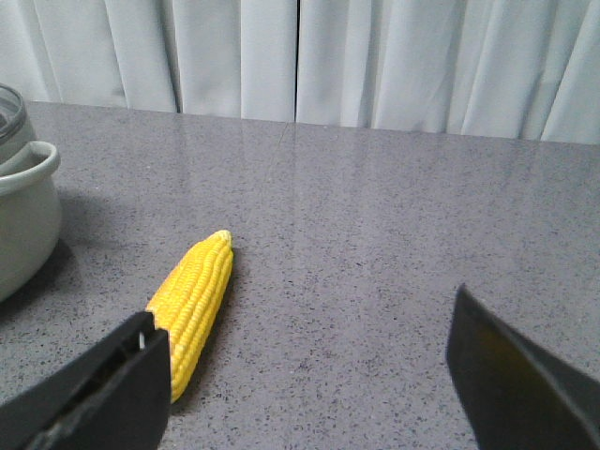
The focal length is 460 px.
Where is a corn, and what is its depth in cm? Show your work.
Location: (184, 305)
Opposite edges: (153, 297), (213, 322)
Size in the image = sqrt((213 - 153)^2 + (322 - 297)^2) = 65 px
True size: about 4.8 cm
Depth = focal length * true size / size in the image = 460 * 4.8 / 65 = 34.0 cm
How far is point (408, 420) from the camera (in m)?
0.312
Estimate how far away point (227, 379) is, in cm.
33.4
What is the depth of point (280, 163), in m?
0.634
